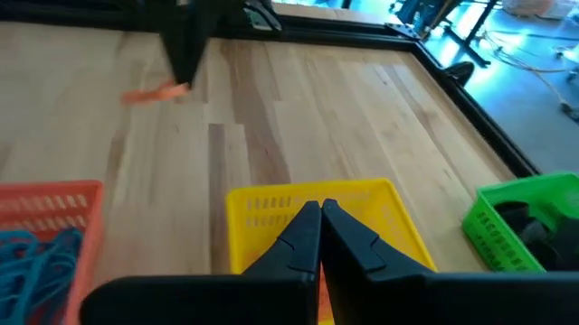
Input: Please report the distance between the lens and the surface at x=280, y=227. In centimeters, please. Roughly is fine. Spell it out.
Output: twenty-eight centimetres
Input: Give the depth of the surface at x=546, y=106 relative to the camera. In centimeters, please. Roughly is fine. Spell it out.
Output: two hundred thirty-seven centimetres
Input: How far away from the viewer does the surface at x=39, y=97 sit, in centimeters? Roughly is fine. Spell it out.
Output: thirty-four centimetres
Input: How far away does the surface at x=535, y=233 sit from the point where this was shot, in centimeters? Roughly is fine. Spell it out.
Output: twenty-nine centimetres
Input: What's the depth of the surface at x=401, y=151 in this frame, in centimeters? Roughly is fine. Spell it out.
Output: forty centimetres
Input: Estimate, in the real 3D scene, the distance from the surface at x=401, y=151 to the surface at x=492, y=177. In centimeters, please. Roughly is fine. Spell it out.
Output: thirteen centimetres
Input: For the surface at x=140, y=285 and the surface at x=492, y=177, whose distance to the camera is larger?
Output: the surface at x=492, y=177
